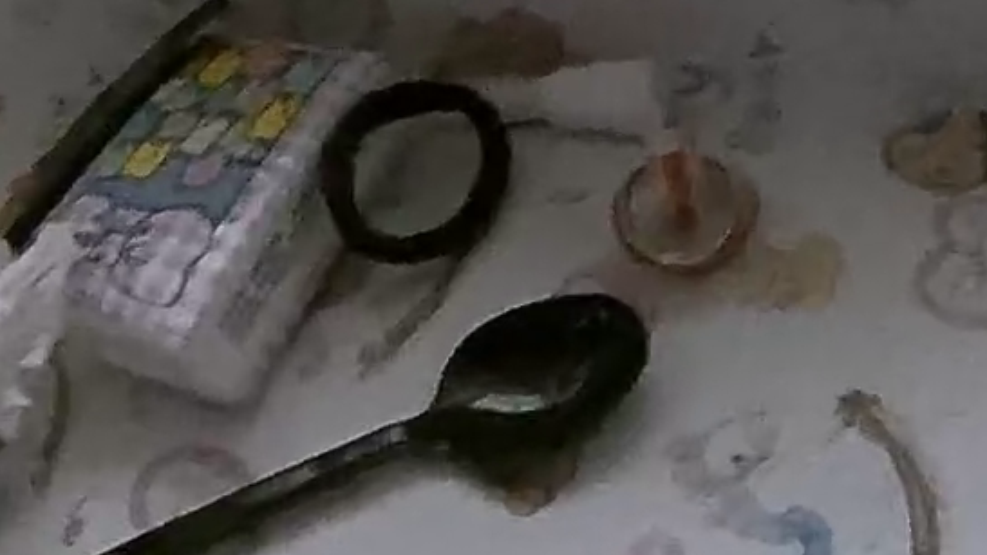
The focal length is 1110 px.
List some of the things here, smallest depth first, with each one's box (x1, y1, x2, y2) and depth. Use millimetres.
small round brown object: [611, 148, 759, 275]; 192 mm
colorful patterned box: [58, 43, 385, 405]; 193 mm
black ring: [318, 80, 513, 264]; 207 mm

